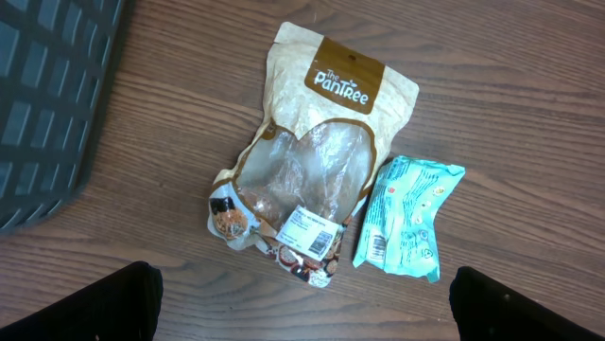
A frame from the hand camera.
If the picture stays fixed, which way must the frame move to put the teal packet @ (417,183) in the centre, right or left? right
Drawing a vertical line through the beige snack pouch, how many of the teal packet @ (417,183) and the beige snack pouch lie strictly to its right in the picture: one or none? one
